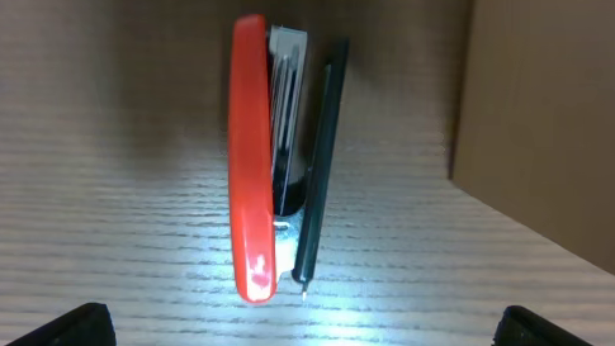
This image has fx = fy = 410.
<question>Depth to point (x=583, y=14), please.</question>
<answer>Around 10.1 cm.</answer>
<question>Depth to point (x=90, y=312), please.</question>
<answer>Around 8.7 cm.</answer>
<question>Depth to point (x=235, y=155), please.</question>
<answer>Around 13.6 cm.</answer>
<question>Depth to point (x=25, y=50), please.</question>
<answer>Around 14.4 cm.</answer>
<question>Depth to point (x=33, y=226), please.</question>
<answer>Around 15.8 cm.</answer>
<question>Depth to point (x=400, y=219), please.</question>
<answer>Around 17.3 cm.</answer>
